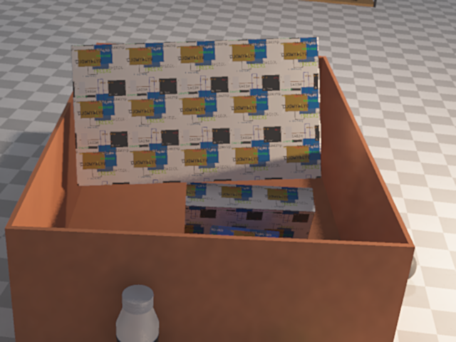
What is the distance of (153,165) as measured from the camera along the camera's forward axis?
35.45 inches

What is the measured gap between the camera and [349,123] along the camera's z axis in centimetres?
97.6

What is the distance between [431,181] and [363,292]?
535 mm

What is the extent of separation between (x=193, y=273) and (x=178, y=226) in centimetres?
30.9

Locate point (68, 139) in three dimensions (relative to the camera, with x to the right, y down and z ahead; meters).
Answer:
(-0.218, -0.043, 0.939)

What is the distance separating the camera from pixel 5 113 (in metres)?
1.316

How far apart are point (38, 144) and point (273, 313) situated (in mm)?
650

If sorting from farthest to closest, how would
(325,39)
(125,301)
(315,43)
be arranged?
(325,39)
(315,43)
(125,301)

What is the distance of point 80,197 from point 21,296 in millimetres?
365

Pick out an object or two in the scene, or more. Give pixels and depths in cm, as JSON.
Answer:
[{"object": "bottle", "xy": [137, 316], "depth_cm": 66.5}]

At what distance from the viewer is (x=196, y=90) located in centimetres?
89.4

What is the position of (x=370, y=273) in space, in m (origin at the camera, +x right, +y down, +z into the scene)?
(0.143, 0.104, 0.694)

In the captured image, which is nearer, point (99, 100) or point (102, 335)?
point (102, 335)

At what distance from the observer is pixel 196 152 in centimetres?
89.9

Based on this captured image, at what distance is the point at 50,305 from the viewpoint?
70.4 cm

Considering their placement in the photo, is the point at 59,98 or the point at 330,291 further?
the point at 59,98

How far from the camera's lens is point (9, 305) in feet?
2.694

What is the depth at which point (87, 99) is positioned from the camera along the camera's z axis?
0.896m
